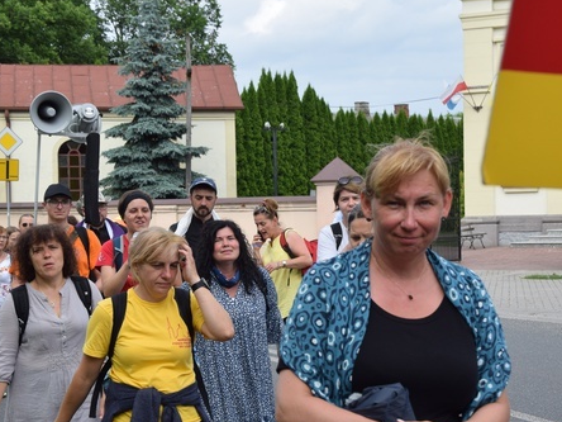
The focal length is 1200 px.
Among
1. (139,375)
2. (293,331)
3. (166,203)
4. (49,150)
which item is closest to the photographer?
(293,331)

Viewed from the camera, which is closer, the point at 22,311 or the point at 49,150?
the point at 22,311

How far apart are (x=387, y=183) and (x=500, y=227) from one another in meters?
35.7

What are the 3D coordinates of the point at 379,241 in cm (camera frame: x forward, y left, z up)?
(355, -29, -9)

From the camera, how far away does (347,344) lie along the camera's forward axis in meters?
3.36

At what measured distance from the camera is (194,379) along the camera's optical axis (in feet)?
18.3

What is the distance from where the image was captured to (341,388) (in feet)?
11.0

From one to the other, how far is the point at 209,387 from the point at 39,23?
4414 cm

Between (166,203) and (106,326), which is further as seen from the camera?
(166,203)

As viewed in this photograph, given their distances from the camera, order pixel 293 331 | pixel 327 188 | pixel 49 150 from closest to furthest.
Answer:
pixel 293 331 → pixel 327 188 → pixel 49 150

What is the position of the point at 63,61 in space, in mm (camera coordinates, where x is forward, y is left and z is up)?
(54753, 9839, 6767)

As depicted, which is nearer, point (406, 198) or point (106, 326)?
point (406, 198)

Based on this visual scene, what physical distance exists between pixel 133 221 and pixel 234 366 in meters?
2.02

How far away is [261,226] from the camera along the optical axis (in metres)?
10.3

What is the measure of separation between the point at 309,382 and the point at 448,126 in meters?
62.8

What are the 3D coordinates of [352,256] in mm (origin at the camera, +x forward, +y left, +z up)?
(3550, -213, -135)

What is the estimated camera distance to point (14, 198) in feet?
167

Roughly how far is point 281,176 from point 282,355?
53.9 metres

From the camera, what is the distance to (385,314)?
3420 millimetres

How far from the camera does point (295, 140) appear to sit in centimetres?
5750

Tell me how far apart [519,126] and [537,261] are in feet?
93.9

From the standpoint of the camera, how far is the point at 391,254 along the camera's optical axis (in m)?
3.51

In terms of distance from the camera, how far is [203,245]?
679 centimetres
